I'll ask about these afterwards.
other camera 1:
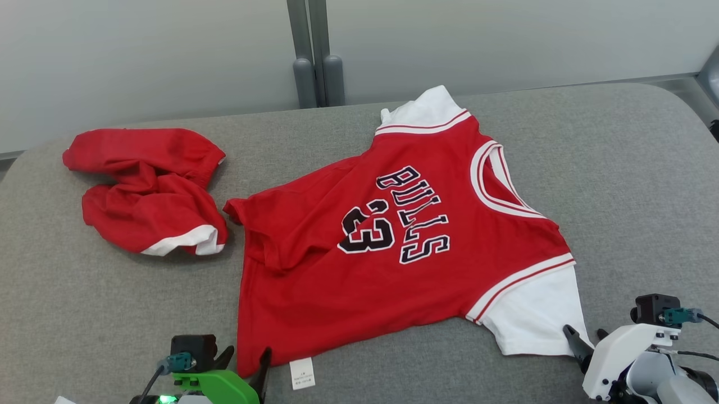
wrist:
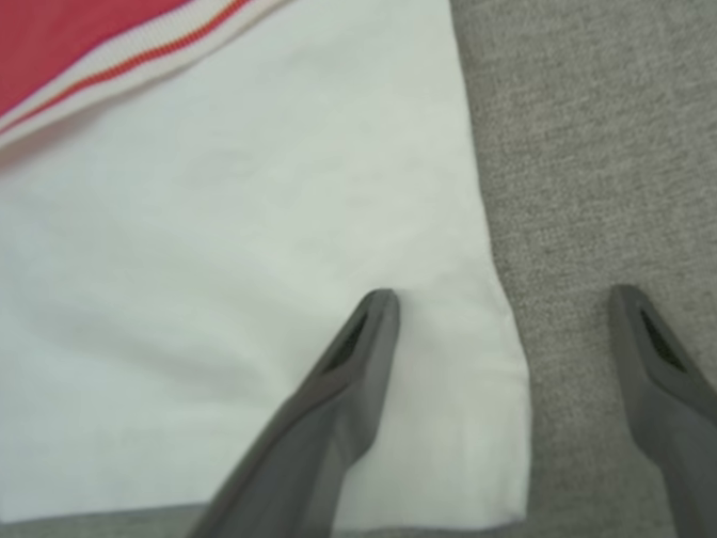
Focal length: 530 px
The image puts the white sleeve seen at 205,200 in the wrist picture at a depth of 12.2cm.
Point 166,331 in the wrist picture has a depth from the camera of 12.1cm.
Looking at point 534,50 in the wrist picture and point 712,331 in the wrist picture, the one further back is point 534,50 in the wrist picture.
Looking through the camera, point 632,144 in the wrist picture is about 8.7cm away.
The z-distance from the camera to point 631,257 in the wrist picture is 8.5cm.
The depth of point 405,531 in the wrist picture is 9.9cm.
